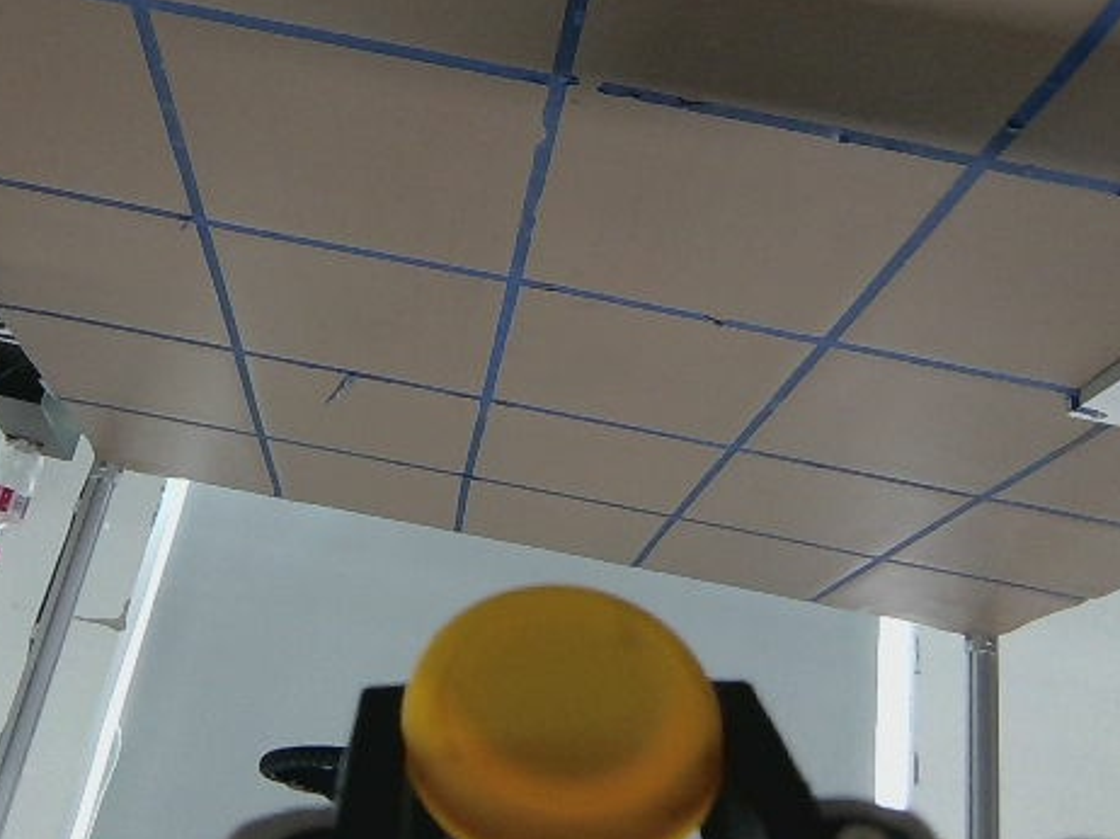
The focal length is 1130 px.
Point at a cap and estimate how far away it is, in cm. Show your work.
Pixel: (561, 718)
Edges: (403, 732), (721, 732)
Span in the image = 721 - 403 = 318 px
Actual span ≈ 4.0 cm
Depth = focal length · actual span / span in the image = 1130 · 4.0 / 318 = 14.2 cm
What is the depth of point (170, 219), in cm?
85.3
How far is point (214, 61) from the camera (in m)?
0.668
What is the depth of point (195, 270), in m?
0.924
